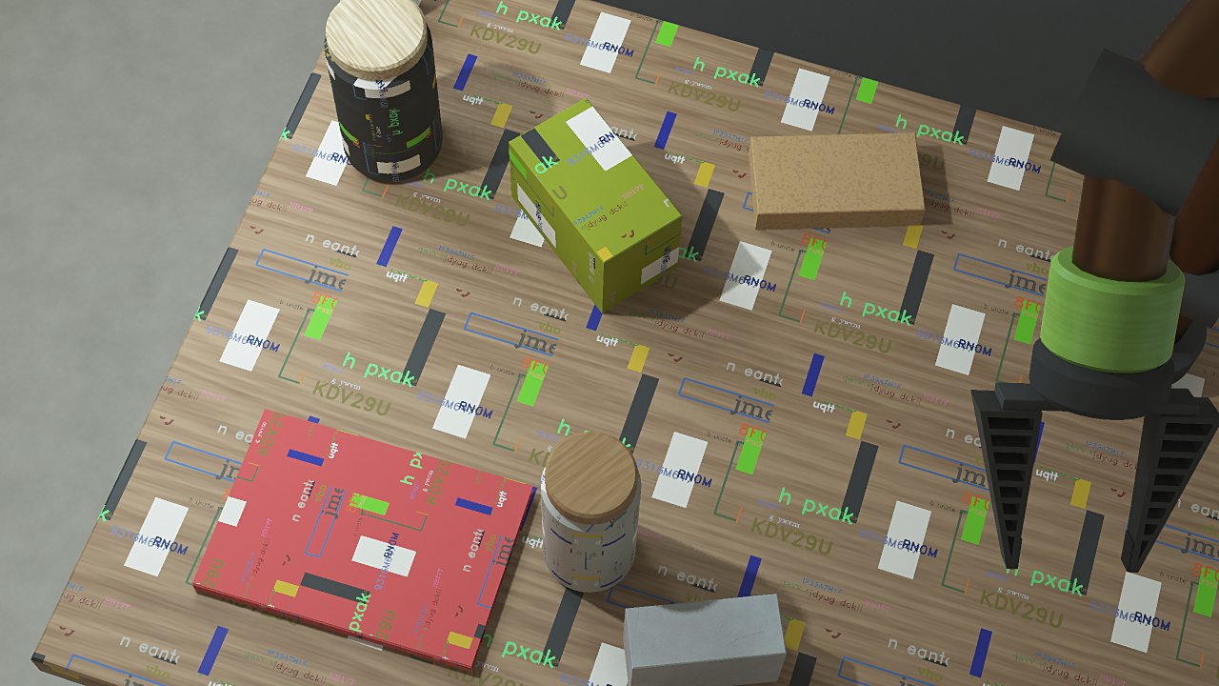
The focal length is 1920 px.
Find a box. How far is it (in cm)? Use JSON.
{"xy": [835, 181], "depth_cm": 145.3}
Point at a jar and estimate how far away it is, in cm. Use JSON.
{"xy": [589, 511], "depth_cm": 120.5}
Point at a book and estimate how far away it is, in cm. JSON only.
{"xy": [365, 539], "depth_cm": 133.5}
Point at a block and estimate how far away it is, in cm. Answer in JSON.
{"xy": [705, 642], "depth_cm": 125.1}
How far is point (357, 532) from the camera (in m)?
1.337
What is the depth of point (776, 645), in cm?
125.1
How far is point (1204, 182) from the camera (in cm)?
123.8
